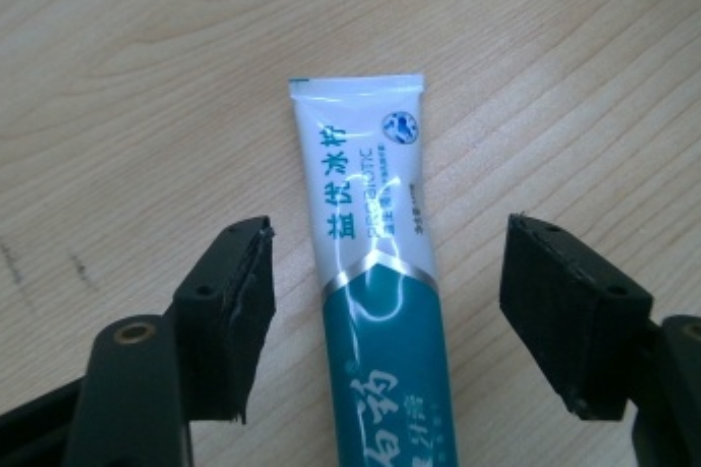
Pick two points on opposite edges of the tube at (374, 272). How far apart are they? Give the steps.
True size ≈ 3.4 cm
Endpoints: (320, 277), (433, 267)
Size in pixels = √((433 - 320)² + (277 - 267)²) = 113 px
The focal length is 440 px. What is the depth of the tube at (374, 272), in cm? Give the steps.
Depth = focal length · true size / size in pixels = 440 · 3.4 / 113 = 13.2 cm
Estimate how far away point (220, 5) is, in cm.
17.3
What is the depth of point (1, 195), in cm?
16.3
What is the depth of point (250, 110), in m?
0.163
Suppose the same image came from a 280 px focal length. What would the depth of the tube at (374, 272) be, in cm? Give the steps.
Depth = focal length · true size / size in pixels = 280 · 3.4 / 113 = 8.4 cm
